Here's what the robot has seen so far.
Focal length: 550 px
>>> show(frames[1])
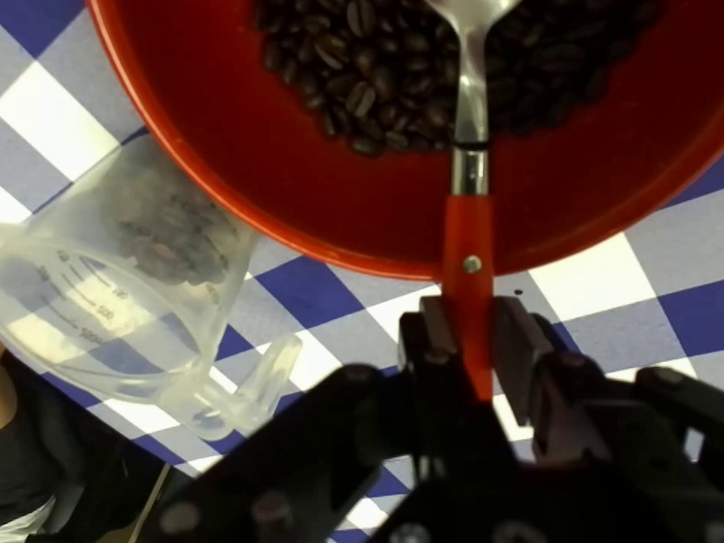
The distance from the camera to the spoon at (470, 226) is 15.3 cm.
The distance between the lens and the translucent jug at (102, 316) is 21.4 cm.
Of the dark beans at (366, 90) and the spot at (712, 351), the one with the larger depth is the spot at (712, 351).
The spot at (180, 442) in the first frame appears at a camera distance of 42.7 cm.
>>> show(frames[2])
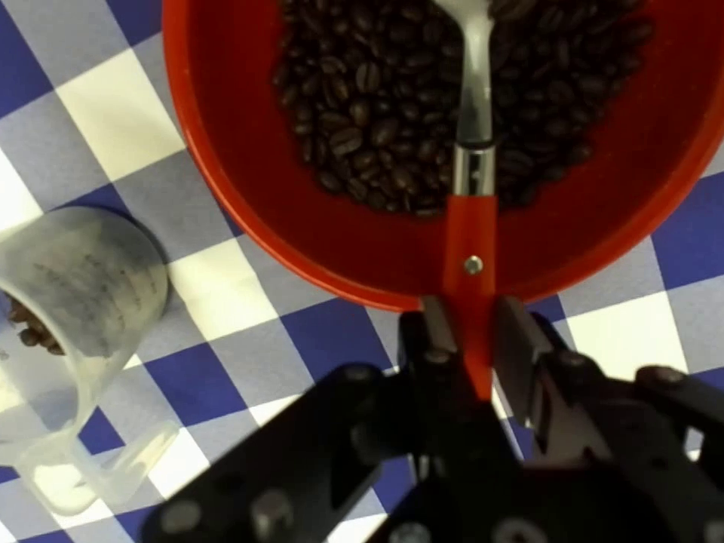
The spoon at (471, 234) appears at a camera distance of 16.0 cm.
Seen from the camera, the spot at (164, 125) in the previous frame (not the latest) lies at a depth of 15.7 cm.
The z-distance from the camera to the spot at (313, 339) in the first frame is 30.5 cm.
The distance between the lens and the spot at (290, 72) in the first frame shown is 18.7 cm.
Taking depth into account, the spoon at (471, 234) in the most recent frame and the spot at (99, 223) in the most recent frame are 16.2 cm apart.
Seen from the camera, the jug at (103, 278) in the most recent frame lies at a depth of 21.1 cm.
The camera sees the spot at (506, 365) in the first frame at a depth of 14.7 cm.
